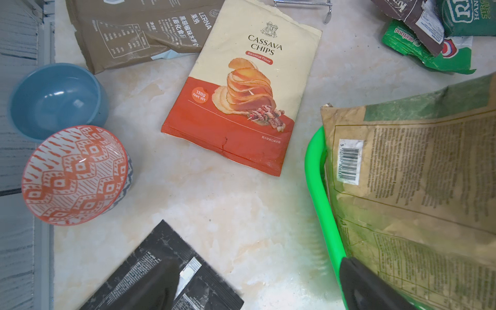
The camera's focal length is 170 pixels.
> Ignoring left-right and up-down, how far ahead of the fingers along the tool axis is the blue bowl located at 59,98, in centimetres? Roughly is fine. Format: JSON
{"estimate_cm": 22}
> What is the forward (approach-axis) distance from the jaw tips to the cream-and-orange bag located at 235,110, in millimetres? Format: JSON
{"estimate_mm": 225}
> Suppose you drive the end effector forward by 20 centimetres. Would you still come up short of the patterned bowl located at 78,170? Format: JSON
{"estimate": false}
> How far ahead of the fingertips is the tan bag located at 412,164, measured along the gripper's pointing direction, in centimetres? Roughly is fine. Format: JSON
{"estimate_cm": 7}
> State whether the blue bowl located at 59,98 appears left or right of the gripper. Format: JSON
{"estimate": "left"}
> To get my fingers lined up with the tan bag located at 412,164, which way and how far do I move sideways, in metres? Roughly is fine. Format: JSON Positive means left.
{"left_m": -0.14}
